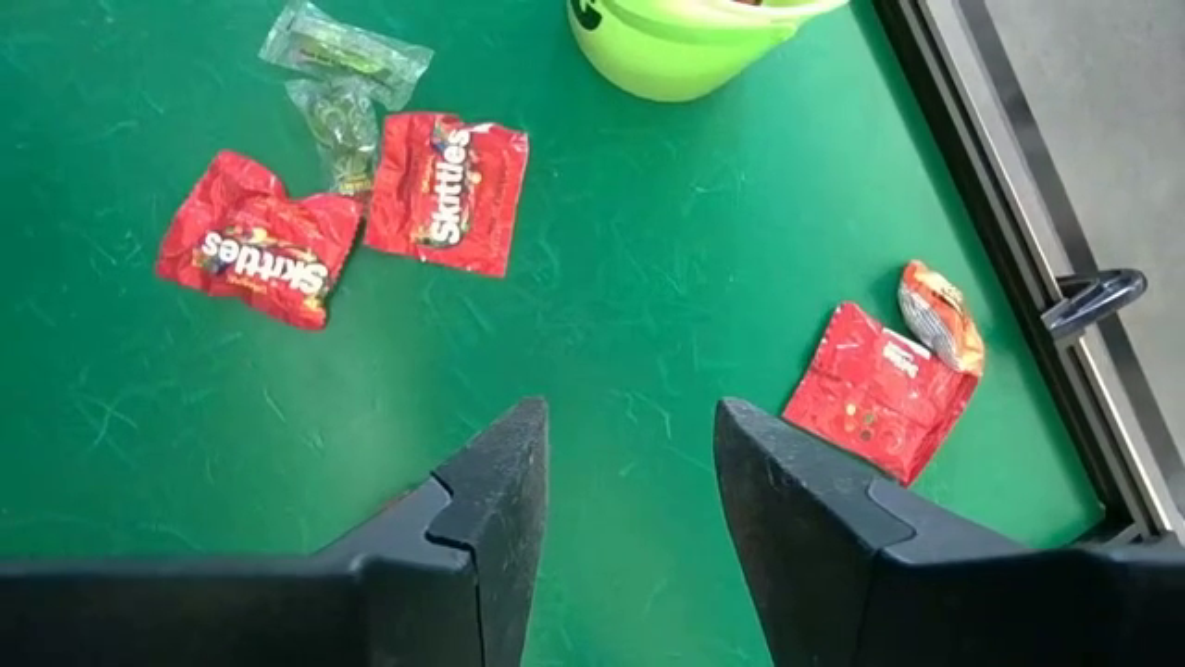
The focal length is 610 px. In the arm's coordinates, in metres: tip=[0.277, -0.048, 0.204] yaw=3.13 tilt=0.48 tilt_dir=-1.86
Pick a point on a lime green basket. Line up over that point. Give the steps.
Lime green basket: at (669, 47)
Spot straight below the gripper: (549, 404)
Gap right in the image ≈ 0.047 m
Gap up in the image ≈ 0.162 m
Image right, in the arm's axes = (cos(yaw), sin(yaw)) = (cos(3.13), sin(3.13)) = (-1.000, 0.012)
Image up, in the arm's axes = (-sin(yaw), cos(yaw)) = (-0.012, -1.000)
Move = gap right × image right + gap up × image up = 0.047 × (-1.000, 0.012) + 0.162 × (-0.012, -1.000) = (-0.049, -0.161) m
Goal = tip + move = (0.277, -0.048) + (-0.049, -0.161) = (0.228, -0.209) m
Length of the move = √((-0.049)² + (-0.161)²) = 0.168 m
Lined up to begin with (within 0.02 m)? 0.168 ≥ 0.02, so no
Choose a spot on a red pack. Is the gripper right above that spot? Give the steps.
Red pack: at (256, 247)
Spot straight below the gripper: (549, 404)
Gap right in the image ≈ -0.142 m
Gap up in the image ≈ 0.073 m
Image right, in the arm's axes = (cos(yaw), sin(yaw)) = (cos(3.13), sin(3.13)) = (-1.000, 0.012)
Image up, in the arm's axes = (-sin(yaw), cos(yaw)) = (-0.012, -1.000)
Move = gap right × image right + gap up × image up = -0.142 × (-1.000, 0.012) + 0.073 × (-0.012, -1.000) = (0.141, -0.075) m
Goal = tip + move = (0.277, -0.048) + (0.141, -0.075) = (0.418, -0.123) m
Length of the move = √(0.141² + (-0.075)²) = 0.160 m
Lined up (within 0.02 m)? 0.160 ≥ 0.02, so no
